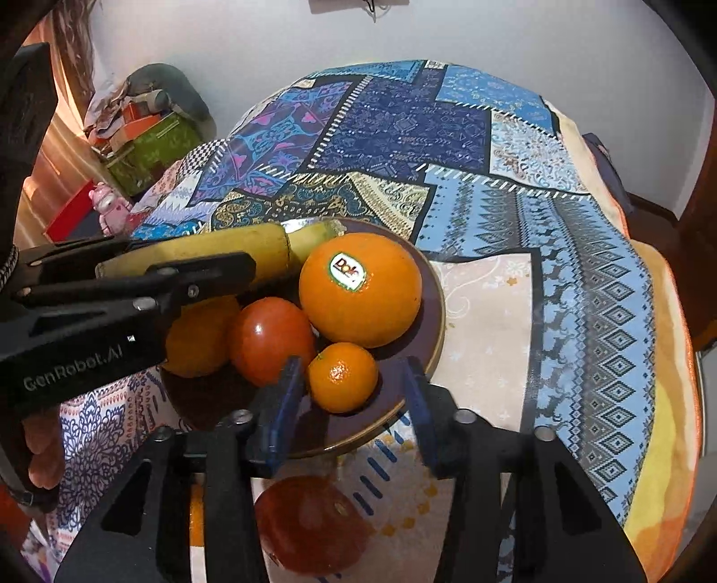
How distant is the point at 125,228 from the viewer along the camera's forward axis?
68.9cm

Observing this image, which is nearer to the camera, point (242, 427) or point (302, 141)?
point (242, 427)

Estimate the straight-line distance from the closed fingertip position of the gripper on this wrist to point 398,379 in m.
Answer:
0.024

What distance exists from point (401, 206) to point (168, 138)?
4.892 feet

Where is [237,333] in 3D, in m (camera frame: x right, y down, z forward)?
(-0.056, 0.018, 0.130)

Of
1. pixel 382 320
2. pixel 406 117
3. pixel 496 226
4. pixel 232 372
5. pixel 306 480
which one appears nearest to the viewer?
pixel 306 480

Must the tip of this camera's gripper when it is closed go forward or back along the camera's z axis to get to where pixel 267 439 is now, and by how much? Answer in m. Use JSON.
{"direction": "back", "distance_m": 0.061}

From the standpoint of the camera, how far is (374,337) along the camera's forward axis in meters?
0.133

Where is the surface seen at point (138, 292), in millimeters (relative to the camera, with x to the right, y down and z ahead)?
(-68, -1, 70)

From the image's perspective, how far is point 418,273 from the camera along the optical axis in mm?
140

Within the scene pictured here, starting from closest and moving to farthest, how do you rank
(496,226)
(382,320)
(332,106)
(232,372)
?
(382,320) → (232,372) → (496,226) → (332,106)

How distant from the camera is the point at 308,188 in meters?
0.287

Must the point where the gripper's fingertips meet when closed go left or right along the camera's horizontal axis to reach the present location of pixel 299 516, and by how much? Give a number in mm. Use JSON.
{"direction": "left", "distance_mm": 20}

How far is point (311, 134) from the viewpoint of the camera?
1.084ft

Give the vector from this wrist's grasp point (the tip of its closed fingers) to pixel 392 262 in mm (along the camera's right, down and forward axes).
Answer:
(19, -54, 4)

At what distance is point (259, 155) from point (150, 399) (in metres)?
0.347

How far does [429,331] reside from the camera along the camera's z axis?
0.147 meters

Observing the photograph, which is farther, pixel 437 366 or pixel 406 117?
pixel 406 117

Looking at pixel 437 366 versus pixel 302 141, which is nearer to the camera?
pixel 437 366

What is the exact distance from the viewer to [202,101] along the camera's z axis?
3.469 ft

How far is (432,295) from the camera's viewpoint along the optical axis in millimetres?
162

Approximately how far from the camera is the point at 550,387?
0.112 metres

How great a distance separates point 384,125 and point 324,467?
0.371 metres

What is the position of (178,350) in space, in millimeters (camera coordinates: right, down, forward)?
(-90, 28, 124)

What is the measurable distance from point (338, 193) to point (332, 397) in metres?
0.206

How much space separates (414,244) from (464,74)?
0.420 m

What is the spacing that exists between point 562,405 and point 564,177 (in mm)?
272
